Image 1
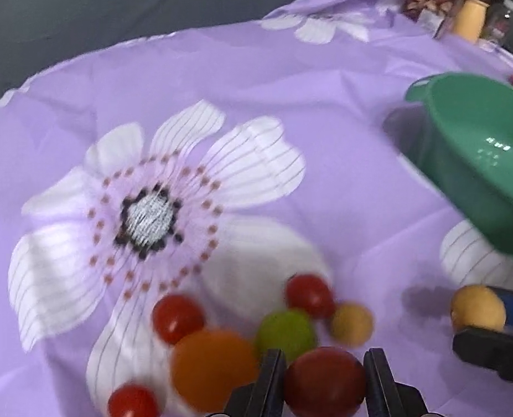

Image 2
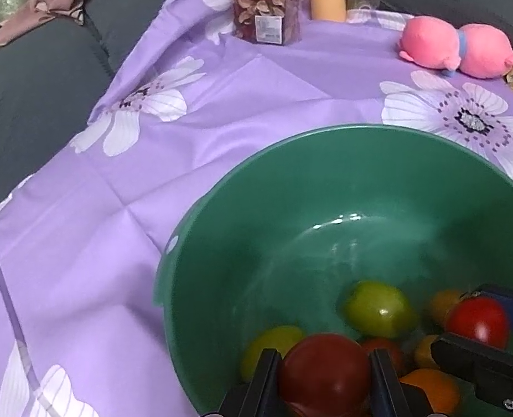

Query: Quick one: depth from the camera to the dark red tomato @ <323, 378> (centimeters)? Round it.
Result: Roughly 9 cm
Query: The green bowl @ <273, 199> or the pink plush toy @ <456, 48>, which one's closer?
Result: The green bowl
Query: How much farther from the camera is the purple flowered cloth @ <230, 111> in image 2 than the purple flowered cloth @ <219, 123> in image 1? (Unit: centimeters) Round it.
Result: 9 cm
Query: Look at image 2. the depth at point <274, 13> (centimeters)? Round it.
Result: Roughly 47 cm
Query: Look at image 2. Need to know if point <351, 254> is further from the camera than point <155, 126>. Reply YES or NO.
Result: NO
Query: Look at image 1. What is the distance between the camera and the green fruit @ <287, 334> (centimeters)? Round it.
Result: Roughly 16 cm
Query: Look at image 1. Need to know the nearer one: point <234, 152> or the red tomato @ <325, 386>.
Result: The red tomato @ <325, 386>
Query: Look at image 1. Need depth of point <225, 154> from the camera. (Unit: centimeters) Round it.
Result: Roughly 25 cm
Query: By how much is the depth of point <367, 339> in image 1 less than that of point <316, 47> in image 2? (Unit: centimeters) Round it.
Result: 32 cm
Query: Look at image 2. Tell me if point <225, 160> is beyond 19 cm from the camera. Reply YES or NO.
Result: YES
